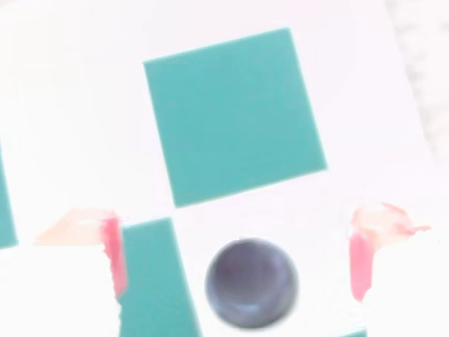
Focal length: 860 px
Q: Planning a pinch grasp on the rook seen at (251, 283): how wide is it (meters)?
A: 0.020
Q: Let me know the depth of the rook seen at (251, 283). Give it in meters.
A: 0.172
